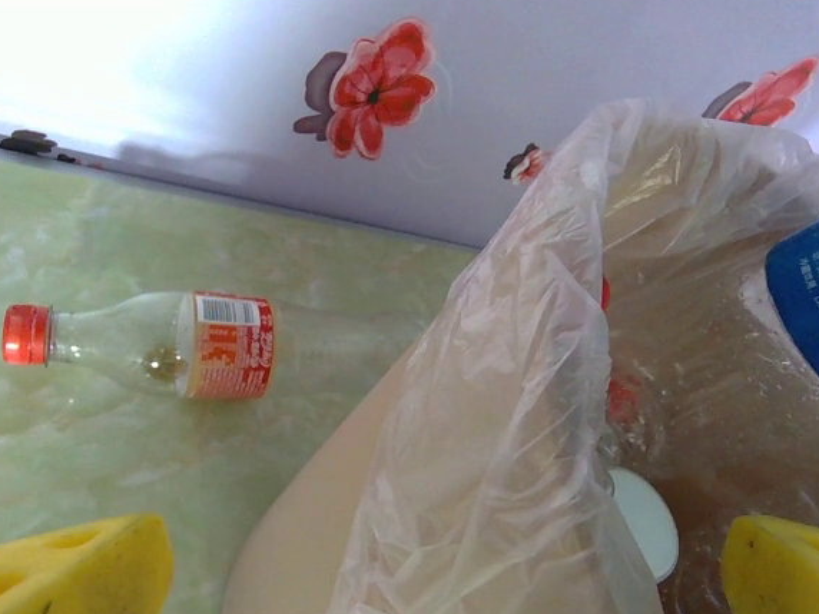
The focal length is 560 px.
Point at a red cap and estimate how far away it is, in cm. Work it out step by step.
Location: (26, 327)
Edges: (25, 305), (25, 364)
Span in the image = 364 − 305 = 59 px
Real span ≈ 2.9 cm
Distance = focal length × real span / span in the image = 560 × 2.9 / 59 = 27.5 cm
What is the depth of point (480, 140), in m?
0.460
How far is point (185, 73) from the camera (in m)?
0.358
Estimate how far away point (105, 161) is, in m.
0.400
